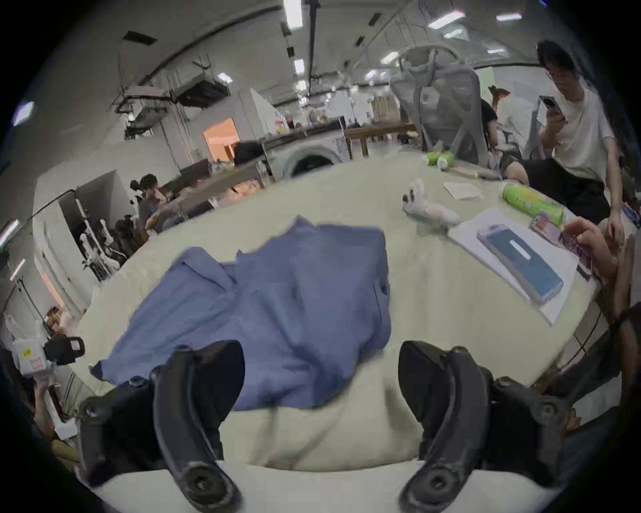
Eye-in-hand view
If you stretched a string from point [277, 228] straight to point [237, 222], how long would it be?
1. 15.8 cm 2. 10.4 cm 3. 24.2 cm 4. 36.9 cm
3

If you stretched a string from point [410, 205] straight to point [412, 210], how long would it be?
1.1 cm

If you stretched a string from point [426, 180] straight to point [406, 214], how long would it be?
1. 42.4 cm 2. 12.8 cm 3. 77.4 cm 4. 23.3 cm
4

